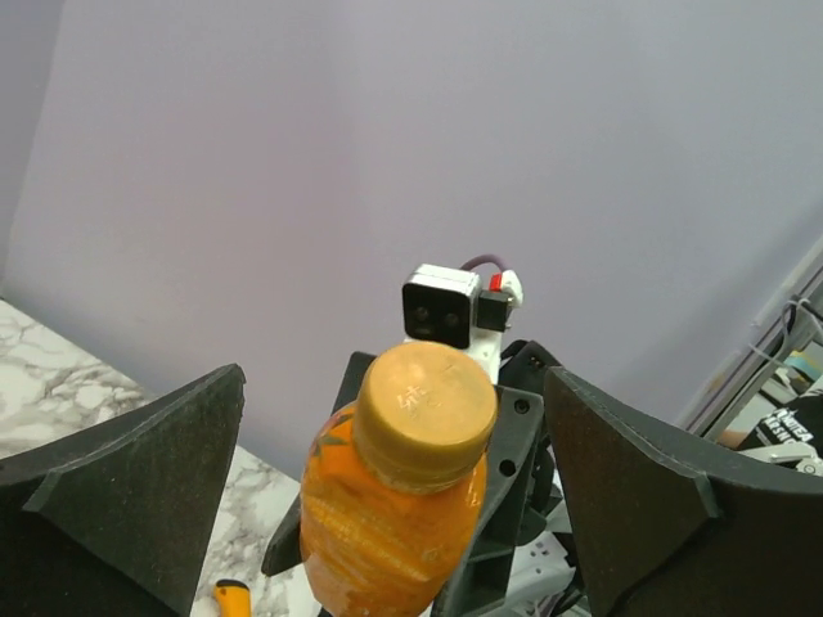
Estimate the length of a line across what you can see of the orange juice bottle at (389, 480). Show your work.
True size ≈ 5.9 cm
Opposite edges: (306, 468), (484, 494)
Size in the image = √((484 − 306)² + (494 − 468)²) = 180 px
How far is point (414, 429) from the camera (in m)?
0.133
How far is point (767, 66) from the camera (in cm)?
54.9
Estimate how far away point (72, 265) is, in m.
0.812
